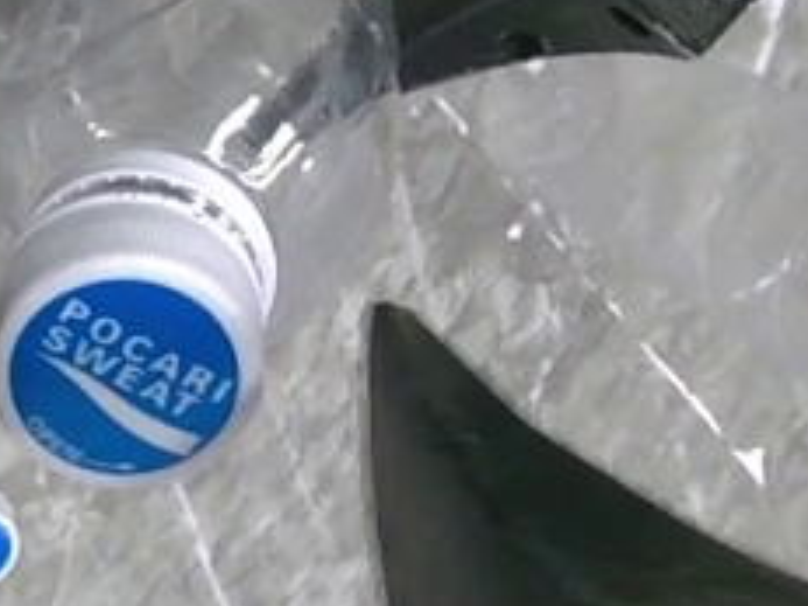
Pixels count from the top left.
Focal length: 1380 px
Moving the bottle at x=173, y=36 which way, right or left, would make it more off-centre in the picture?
Left

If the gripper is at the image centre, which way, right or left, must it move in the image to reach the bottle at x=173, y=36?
Left

